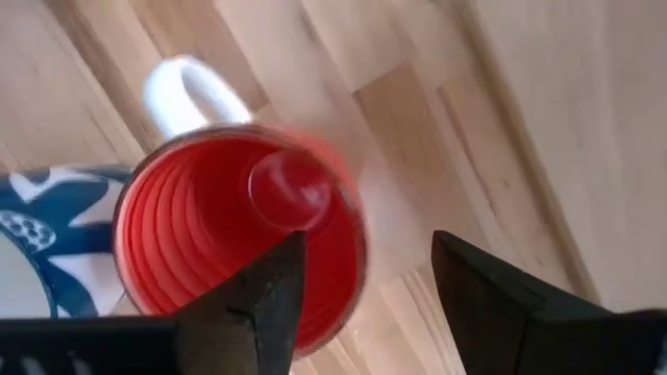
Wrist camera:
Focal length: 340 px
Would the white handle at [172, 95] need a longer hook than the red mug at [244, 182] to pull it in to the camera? no
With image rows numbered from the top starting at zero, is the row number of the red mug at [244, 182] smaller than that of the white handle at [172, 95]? no
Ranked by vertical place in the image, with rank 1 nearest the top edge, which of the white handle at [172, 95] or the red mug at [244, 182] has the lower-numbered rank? the white handle
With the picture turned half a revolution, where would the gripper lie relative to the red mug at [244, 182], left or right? left
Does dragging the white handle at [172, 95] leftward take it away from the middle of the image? yes
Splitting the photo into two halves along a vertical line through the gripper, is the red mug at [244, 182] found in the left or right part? left
